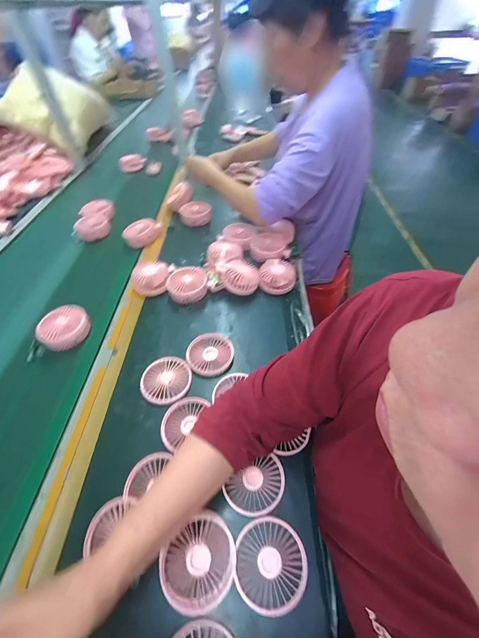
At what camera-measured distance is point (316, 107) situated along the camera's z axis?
0.647m

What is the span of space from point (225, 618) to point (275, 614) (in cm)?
5.7

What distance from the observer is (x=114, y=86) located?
6.698ft

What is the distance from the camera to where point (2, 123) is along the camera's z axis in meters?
1.089

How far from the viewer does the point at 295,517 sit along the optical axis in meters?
0.383

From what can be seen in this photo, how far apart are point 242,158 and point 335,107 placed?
0.446 meters

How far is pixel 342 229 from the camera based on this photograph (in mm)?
882

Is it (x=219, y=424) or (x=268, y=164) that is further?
(x=268, y=164)

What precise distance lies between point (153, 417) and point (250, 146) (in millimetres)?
950

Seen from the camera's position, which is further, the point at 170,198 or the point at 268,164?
the point at 268,164

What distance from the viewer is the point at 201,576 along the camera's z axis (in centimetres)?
33.7

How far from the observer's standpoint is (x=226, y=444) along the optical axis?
339mm

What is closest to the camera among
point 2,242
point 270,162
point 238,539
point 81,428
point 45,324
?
point 238,539

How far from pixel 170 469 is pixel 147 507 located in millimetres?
42

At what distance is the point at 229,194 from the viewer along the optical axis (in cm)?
72.3

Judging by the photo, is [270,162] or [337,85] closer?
[337,85]

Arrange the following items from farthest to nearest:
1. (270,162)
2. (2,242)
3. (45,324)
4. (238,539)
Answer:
1. (270,162)
2. (2,242)
3. (45,324)
4. (238,539)

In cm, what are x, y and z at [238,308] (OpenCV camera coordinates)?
(-0.2, -2.5, 63.4)

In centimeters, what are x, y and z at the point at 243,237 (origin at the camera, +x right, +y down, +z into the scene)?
(1.0, -21.4, 73.7)

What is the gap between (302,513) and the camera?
1.269 ft

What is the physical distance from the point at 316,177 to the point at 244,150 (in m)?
0.485

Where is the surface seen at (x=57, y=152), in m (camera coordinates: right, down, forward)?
(-0.732, -0.674, 1.154)

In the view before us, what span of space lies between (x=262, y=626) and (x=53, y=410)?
1.769 feet
